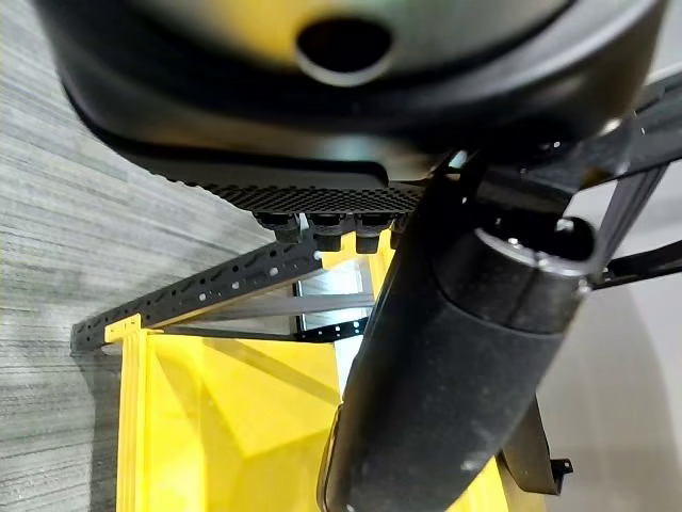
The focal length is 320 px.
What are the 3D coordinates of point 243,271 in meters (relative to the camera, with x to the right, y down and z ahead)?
(-0.126, 0.002, 0.378)

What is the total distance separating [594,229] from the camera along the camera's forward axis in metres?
0.062

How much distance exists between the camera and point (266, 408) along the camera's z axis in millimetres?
575

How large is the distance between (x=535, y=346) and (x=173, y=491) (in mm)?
505

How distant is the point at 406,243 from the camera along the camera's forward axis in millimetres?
76

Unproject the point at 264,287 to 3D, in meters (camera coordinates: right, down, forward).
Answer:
(-0.097, 0.019, 0.360)

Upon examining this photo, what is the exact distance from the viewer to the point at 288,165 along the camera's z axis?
0.064 m

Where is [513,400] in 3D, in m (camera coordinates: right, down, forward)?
(0.038, 0.031, 0.075)

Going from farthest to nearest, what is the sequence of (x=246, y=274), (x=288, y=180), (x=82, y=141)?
1. (x=82, y=141)
2. (x=246, y=274)
3. (x=288, y=180)

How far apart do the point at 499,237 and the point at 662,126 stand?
8.0cm

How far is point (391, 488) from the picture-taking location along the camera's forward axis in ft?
0.305

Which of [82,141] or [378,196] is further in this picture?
[82,141]

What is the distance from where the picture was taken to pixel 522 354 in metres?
0.069

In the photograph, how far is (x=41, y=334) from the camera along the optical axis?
481 millimetres

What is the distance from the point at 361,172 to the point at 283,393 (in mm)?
629

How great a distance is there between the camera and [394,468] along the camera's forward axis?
89 millimetres

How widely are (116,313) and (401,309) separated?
0.542m

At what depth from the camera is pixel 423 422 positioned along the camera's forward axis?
80 mm

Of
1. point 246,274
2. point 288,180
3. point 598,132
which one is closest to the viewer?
point 598,132

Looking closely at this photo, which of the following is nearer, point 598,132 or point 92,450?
point 598,132

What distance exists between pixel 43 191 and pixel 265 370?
48.0 centimetres

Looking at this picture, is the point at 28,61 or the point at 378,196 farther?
the point at 28,61

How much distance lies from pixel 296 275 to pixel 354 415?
0.259m
